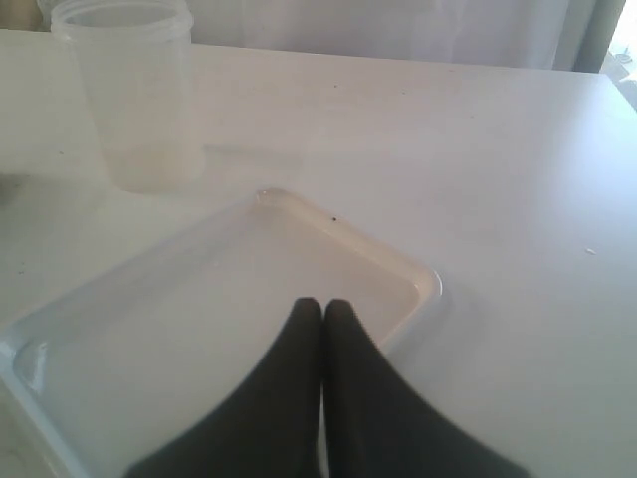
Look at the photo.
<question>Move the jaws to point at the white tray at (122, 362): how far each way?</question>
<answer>114 mm to the left, then 107 mm down</answer>
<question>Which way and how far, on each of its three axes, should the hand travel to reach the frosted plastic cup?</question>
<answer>127 mm to the left, then 66 mm up, then 261 mm forward</answer>
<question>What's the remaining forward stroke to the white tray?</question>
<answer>142 mm</answer>
